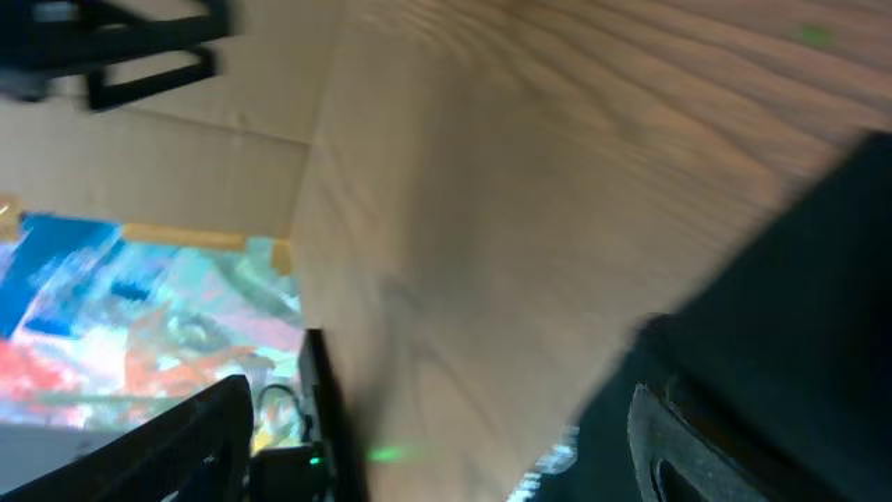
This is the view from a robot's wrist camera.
**Question:** Before grasping the black fabric at 778,339, what lateral and vertical alignment move is needed? Roughly is fine. Don't use digits.
**Answer:** right eighty-seven millimetres / up two millimetres

**Question:** The black fabric at 778,339 — how far ahead of the fingertips along the approach axis? Roughly is fine. Don't use digits.
**Answer:** twenty-five millimetres

